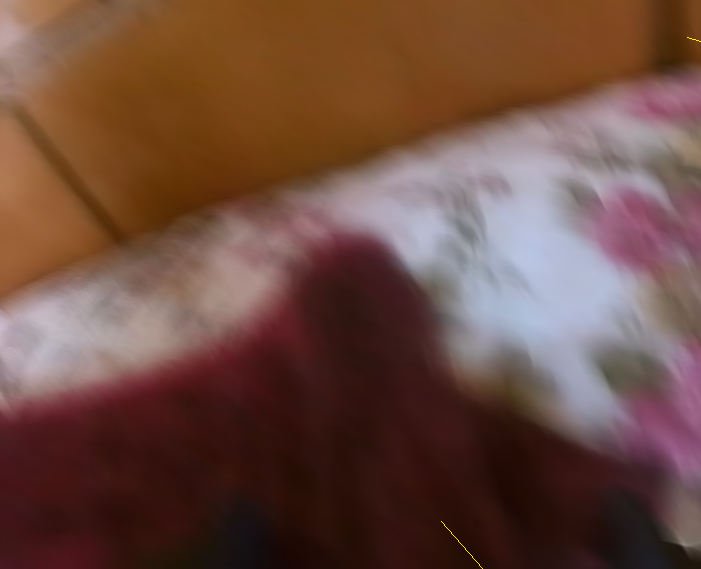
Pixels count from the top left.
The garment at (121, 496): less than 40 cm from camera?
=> yes
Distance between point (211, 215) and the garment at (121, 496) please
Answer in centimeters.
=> 21.4 cm
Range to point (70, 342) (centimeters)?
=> 31.4 cm
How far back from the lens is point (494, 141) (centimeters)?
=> 29.2 cm
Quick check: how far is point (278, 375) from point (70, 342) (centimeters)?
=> 15.9 cm
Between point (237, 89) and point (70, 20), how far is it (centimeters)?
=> 11.4 cm
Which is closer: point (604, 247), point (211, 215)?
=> point (604, 247)
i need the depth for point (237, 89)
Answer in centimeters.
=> 33.7 cm
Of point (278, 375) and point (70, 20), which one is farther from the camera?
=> point (70, 20)
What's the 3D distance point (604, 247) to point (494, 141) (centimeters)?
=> 10.1 cm
